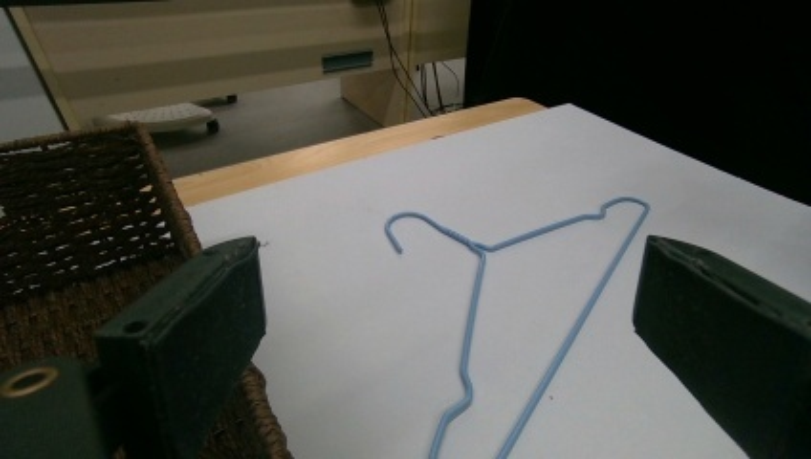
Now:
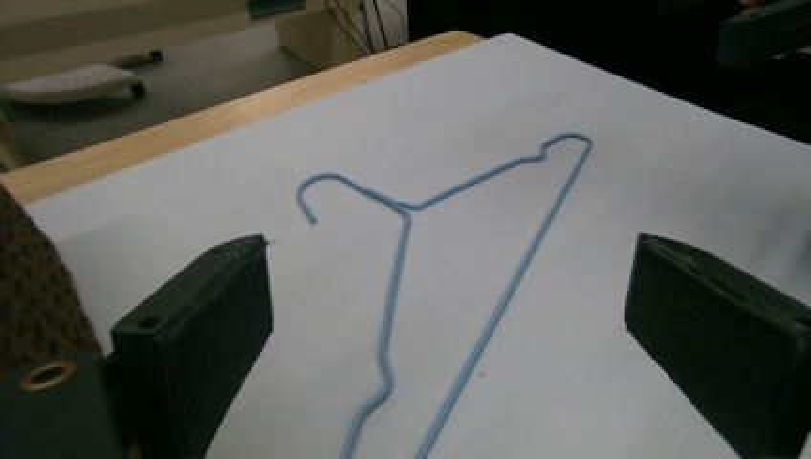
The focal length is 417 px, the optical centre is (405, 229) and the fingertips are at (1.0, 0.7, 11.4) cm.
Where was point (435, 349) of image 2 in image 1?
[509, 370]
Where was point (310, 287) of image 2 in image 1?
[398, 308]
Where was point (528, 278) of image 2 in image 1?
[592, 319]
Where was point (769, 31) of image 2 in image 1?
out of view
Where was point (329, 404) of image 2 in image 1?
[418, 406]
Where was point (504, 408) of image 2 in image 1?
[572, 428]
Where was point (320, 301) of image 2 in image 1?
[406, 320]
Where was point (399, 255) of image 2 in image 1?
[475, 288]
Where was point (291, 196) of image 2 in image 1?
[380, 228]
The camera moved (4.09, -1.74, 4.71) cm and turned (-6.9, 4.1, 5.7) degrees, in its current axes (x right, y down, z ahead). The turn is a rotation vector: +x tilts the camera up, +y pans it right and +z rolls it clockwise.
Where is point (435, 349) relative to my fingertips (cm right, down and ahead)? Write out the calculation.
Match in image 1: (509, 370)
Lens distortion: small
With the camera's turn undone = (509, 370) rotated by (6.9, -4.1, -5.7) degrees = (486, 305)
Shift in x = 486 − 435 = 51 px
Pixels from centre = 486 − 405 = 81 px
Depth = (focal length × move right − pixels from centre × move ahead) / shift = (417 × 4.09 − 81 × 4.71) / 51 = (1705.53 − 381.51) / 51 = 1324.02 / 51 = 26.0 cm
Right of the camera = (x − centre x) × depth / focal length = (435 − 405) × 26.0 / 417 = 1.9 cm
Down from the camera = (y − centre y) × depth / focal length = (349 − 229) × 26.0 / 417 = 7.5 cm
Offset = (right, down, depth) − fingertips = (1.9, 7.5, 26.0) − (1.0, 0.7, 11.4) = (0.9, 6.8, 14.6) cm
If I closed now, would that point be between the fingertips? no
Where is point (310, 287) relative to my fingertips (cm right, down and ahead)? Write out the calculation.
Match in image 1: (398, 308)
Lens distortion: small
With the camera's turn undone = (398, 308) rotated by (6.9, -4.1, -5.7) degrees = (374, 259)
Shift in x = 374 − 310 = 64 px
Pixels from centre = 374 − 405 = -31 px
Depth = (focal length × move right − pixels from centre × move ahead) / shift = (417 × 4.09 − (-31) × 4.71) / 64 = (1705.53 − (-146.01)) / 64 = 1851.54 / 64 = 28.9 cm
Right of the camera = (x − centre x) × depth / focal length = (310 − 405) × 28.9 / 417 = -6.6 cm
Down from the camera = (y − centre y) × depth / focal length = (287 − 229) × 28.9 / 417 = 4.0 cm
Offset = (right, down, depth) − fingertips = (-6.6, 4.0, 28.9) − (1.0, 0.7, 11.4) = (-7.6, 3.3, 17.5) cm
If I closed now, would that point be between the fingertips? no
